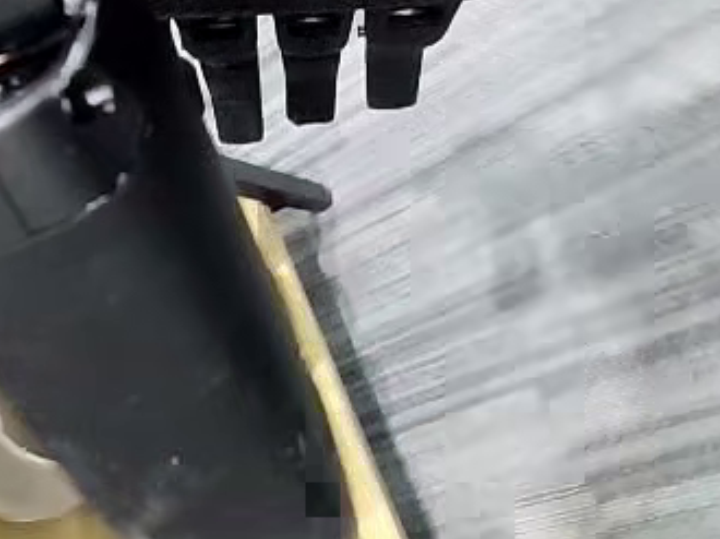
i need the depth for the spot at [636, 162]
63.9 cm, roughly.

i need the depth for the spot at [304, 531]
9.4 cm, roughly.

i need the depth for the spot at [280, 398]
8.2 cm, roughly.

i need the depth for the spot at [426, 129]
72.1 cm, roughly.

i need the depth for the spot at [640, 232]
63.6 cm, roughly.

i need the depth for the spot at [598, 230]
65.2 cm, roughly.

